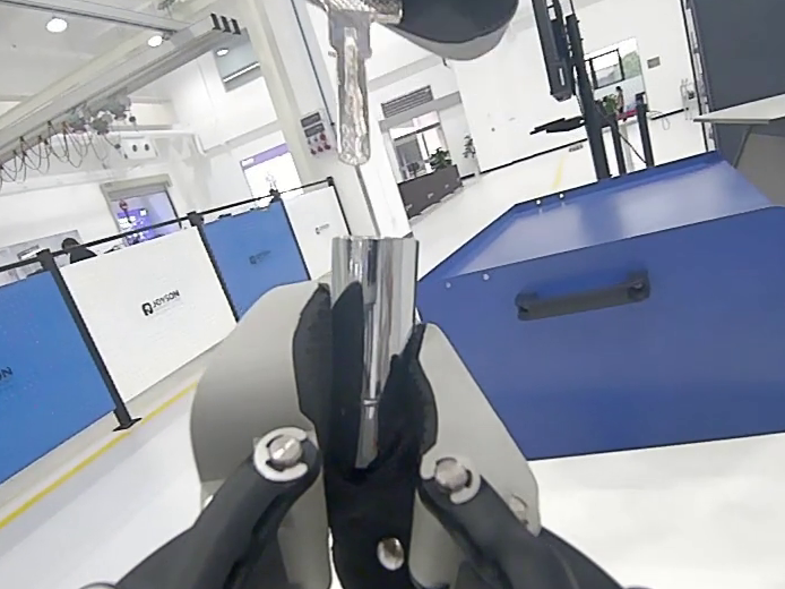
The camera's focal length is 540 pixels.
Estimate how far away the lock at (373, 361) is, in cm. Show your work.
Real size ≈ 4.7 cm
Edges: (373, 237), (373, 455)
Size in pixels = 455 − 237 = 218 px
Depth = focal length × real size / size in pixels = 540 × 4.7 / 218 = 11.6 cm
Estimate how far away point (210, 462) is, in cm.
9.6
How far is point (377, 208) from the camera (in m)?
6.865
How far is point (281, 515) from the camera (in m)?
0.085
